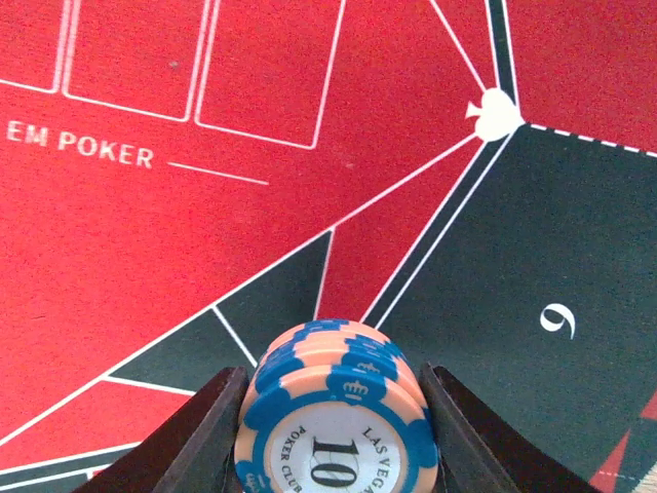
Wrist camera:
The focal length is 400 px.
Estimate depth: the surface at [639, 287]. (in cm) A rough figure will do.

13 centimetres

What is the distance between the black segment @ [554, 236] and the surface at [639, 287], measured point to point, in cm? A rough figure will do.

3 centimetres

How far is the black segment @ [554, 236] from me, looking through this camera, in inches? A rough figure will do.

5 inches

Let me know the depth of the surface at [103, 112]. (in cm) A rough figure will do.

11 centimetres

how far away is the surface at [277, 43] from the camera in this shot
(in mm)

114 millimetres

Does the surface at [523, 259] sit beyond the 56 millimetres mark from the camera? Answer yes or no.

yes

